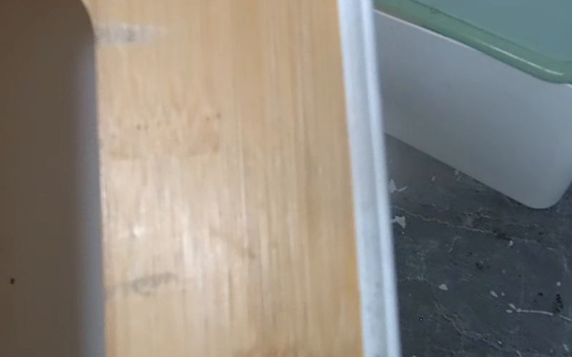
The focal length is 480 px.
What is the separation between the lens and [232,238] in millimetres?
77

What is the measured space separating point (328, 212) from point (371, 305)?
0.049 feet

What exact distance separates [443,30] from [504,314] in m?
0.146

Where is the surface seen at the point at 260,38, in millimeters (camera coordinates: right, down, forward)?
(-4, -22, 80)

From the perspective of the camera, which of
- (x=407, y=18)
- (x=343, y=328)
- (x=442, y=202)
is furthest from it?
(x=442, y=202)

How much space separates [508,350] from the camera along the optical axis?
0.257 meters

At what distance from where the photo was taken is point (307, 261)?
0.249 feet

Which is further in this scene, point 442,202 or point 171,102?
point 442,202

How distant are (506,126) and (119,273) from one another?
22.7cm

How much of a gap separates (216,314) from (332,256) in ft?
0.066

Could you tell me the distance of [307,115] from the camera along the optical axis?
0.079 m

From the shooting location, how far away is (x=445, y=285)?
0.279 meters

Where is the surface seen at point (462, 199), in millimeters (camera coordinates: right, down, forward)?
(109, 13, 306)

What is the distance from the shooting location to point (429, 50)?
0.254m

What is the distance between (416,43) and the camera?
25.6 centimetres

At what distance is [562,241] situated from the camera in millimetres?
286

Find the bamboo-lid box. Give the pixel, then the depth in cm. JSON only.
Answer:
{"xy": [218, 125], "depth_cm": 7.9}

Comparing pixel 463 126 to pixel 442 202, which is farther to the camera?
pixel 442 202
